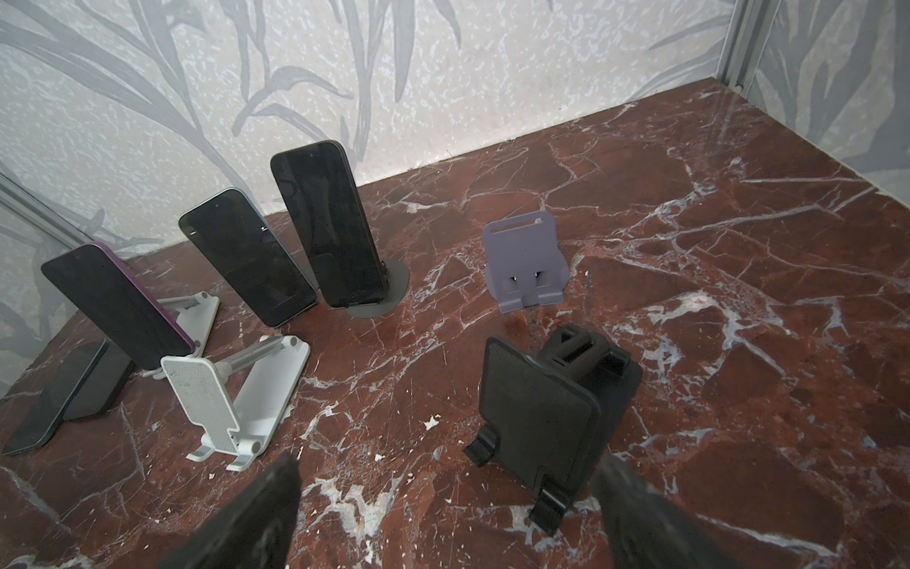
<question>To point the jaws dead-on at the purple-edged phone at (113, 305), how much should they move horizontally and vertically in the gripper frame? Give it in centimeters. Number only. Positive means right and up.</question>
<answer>(-36.0, -8.8)</answer>
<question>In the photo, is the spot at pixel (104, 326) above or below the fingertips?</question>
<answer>above</answer>
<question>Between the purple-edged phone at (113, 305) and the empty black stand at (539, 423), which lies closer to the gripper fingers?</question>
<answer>empty black stand</answer>
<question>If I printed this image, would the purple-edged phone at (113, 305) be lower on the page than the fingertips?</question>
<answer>no</answer>
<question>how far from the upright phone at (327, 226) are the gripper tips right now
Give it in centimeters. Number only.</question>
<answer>25.2</answer>
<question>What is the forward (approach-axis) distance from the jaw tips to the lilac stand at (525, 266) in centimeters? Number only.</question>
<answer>19.4</answer>
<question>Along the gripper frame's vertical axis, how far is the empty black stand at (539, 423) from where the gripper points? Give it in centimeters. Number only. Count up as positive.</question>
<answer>-5.8</answer>
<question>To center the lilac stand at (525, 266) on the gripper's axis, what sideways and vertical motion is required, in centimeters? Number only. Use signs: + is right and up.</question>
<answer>(7.5, -2.3)</answer>
